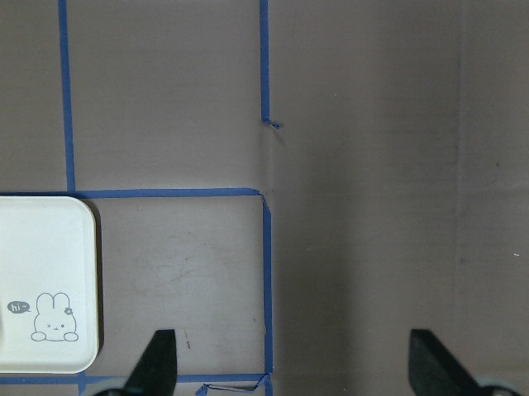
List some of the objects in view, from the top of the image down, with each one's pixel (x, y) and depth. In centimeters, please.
- blue tape: [264, 24], 46.1 cm
- blue tape: [71, 175], 47.3 cm
- blue tape: [197, 192], 47.6 cm
- blue tape: [267, 225], 48.0 cm
- white plastic tray: [49, 302], 48.4 cm
- blue tape: [81, 377], 49.3 cm
- blue tape: [227, 377], 49.4 cm
- blue tape: [88, 379], 49.4 cm
- blue tape: [37, 380], 49.3 cm

